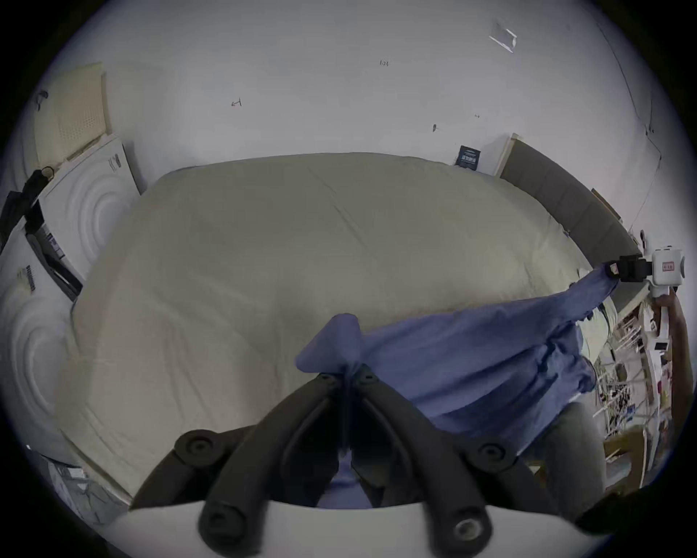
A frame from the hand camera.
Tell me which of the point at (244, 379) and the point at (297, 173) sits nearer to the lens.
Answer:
The point at (244, 379) sits closer.
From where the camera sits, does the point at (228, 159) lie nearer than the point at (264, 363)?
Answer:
No.
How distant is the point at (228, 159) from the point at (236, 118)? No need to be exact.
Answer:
roughly 0.21 metres
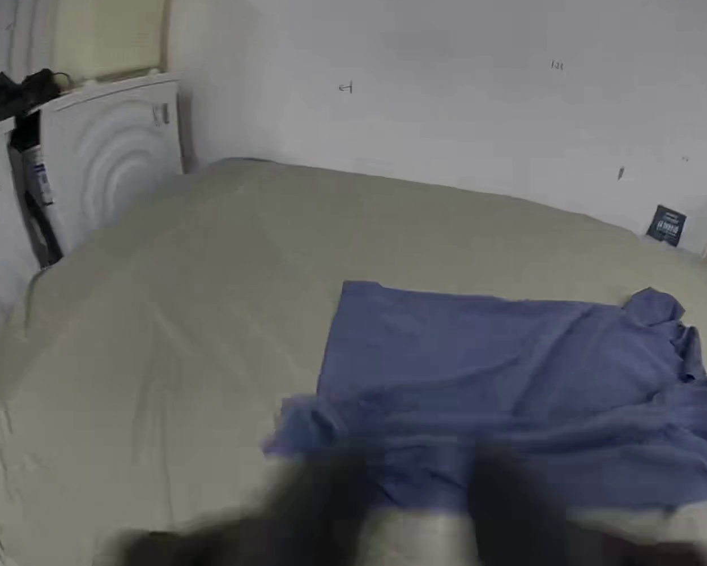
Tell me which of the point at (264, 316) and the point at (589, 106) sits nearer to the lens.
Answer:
The point at (264, 316) sits closer.
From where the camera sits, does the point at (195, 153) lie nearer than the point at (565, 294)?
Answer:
No.
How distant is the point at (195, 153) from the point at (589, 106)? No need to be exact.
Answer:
roughly 1.45 metres
